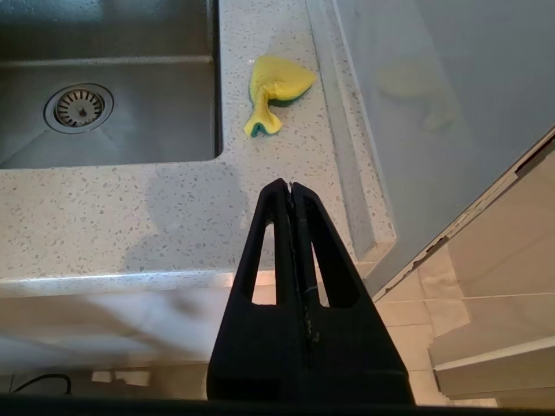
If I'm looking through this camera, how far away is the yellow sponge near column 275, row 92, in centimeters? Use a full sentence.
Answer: The camera sees the yellow sponge near column 275, row 92 at a depth of 34.1 centimeters.
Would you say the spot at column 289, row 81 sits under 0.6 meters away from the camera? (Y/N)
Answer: Y
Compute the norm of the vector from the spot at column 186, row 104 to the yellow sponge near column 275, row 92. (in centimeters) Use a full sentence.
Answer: The direct distance between the spot at column 186, row 104 and the yellow sponge near column 275, row 92 works out to 34.4 centimeters.
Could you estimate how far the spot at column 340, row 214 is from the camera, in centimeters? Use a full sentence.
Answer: The spot at column 340, row 214 sits 31.1 centimeters from the camera.
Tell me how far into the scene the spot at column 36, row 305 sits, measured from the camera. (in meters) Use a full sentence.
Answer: The depth of the spot at column 36, row 305 is 0.336 meters.
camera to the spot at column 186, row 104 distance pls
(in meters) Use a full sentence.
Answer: The spot at column 186, row 104 sits 0.638 meters from the camera.
